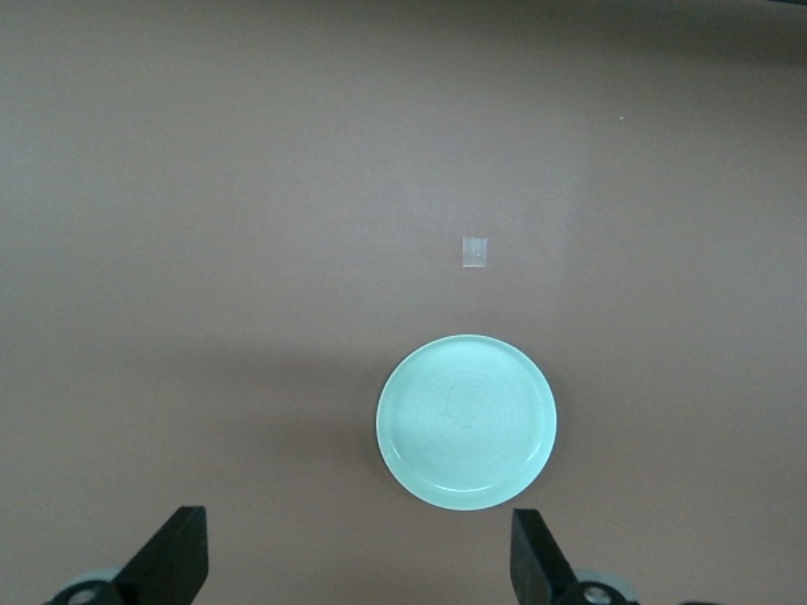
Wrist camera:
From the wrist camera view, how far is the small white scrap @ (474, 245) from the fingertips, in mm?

Looks like 398 millimeters.

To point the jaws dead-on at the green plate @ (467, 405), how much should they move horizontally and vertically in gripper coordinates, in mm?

Shift 87 millimeters right and 54 millimeters down.

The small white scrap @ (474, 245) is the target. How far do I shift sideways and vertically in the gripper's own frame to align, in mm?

Go 91 millimeters right and 111 millimeters up.

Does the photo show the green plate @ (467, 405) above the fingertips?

Yes.

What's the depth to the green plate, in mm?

Roughly 540 millimeters.

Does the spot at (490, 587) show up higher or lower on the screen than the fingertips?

In the photo, the spot at (490, 587) appears lower than the fingertips.

